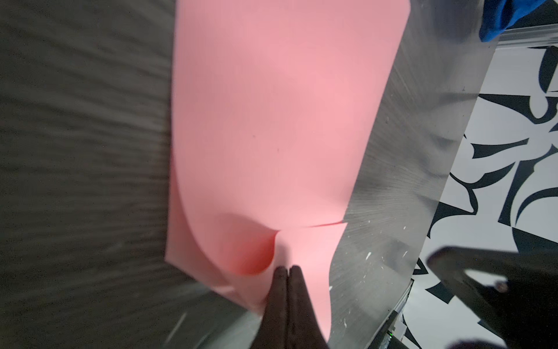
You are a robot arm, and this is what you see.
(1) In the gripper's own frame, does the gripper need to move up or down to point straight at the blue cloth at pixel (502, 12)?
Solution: up
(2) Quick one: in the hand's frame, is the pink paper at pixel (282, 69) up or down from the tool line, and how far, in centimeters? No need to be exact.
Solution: up by 9
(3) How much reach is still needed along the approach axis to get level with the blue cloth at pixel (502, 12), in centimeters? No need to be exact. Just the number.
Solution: 22
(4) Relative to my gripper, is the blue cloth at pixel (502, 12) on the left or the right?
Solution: right
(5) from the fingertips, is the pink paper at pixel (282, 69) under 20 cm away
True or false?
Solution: True
